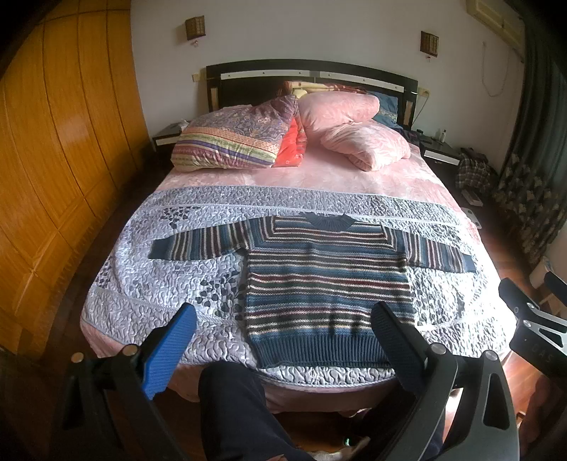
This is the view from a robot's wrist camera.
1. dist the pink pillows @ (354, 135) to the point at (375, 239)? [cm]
65.5 centimetres.
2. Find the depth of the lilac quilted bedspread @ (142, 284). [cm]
61.5 centimetres.
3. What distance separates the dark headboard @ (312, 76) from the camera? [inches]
58.9 inches.
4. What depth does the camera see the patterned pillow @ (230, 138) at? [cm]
94.6 centimetres.
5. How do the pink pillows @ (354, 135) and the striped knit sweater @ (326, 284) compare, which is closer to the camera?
The striped knit sweater.
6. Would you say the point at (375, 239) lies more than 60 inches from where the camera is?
Nope.
